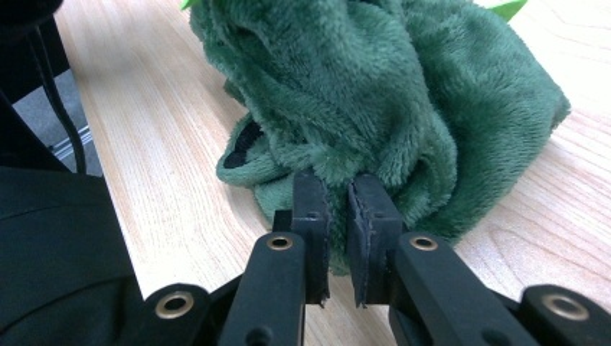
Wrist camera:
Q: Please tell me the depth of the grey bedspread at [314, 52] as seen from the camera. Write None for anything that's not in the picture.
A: None
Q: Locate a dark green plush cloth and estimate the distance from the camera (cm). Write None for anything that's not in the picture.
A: [404, 87], 7.9 cm
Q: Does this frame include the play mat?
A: no
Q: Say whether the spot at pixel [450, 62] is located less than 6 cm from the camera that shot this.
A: no
